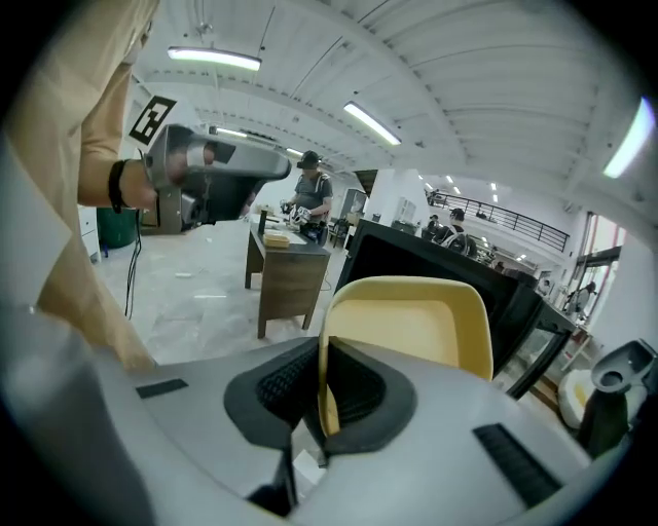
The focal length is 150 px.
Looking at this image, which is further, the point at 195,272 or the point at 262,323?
the point at 195,272

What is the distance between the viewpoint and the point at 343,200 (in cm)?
539.8

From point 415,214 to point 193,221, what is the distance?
6.102 meters

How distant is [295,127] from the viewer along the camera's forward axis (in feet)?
10.679

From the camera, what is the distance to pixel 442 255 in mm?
256

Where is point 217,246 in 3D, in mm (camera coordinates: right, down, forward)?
(-2066, -264, 2601)

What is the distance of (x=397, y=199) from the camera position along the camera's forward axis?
3.480 meters

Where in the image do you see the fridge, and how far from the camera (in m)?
(453, 266), 0.237 m

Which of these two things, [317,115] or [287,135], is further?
[287,135]

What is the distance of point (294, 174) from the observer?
17.178ft

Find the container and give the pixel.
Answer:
(407, 324)

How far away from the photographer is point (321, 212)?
168.1 cm

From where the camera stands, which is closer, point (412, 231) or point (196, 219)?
point (196, 219)

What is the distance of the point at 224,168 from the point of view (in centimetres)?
11.6

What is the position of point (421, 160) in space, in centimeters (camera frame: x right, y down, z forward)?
(219.5, -229.9, 290.9)

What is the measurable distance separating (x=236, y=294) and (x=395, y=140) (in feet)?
10.795

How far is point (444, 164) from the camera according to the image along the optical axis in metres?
2.555

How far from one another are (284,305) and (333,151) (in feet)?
16.408

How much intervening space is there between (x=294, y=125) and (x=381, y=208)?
10.383 ft
